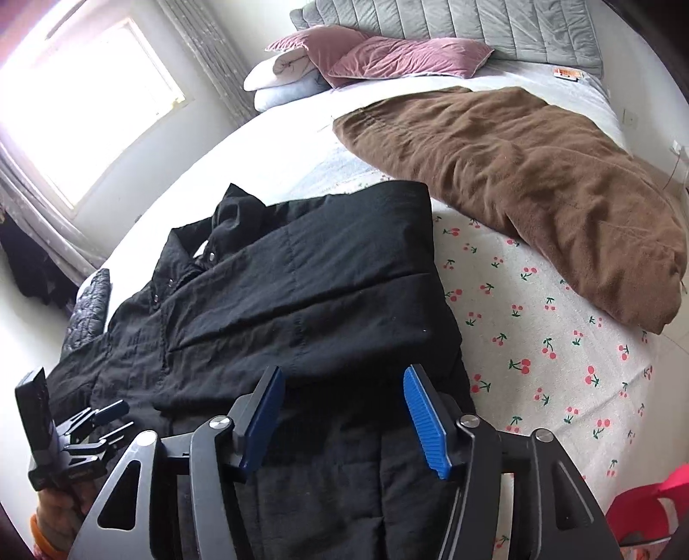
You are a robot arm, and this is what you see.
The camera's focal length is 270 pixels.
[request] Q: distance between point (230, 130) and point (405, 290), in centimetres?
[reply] 261.4
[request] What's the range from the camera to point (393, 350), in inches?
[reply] 6.4
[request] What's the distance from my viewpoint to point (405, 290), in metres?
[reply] 0.176
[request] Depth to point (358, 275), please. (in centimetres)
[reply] 19.3
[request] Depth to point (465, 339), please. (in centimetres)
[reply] 19.6
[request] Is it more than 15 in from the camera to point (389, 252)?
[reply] Nope.
